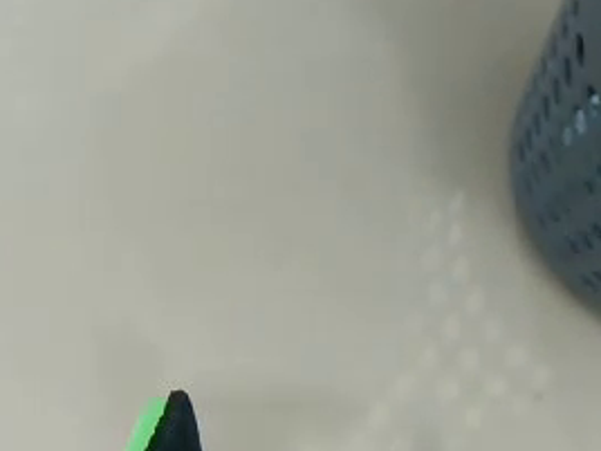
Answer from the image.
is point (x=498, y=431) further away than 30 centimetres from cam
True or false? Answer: True
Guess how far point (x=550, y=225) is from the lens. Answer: Looks like 41.5 centimetres.
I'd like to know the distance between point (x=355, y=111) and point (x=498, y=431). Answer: It comes to 20.3 centimetres.
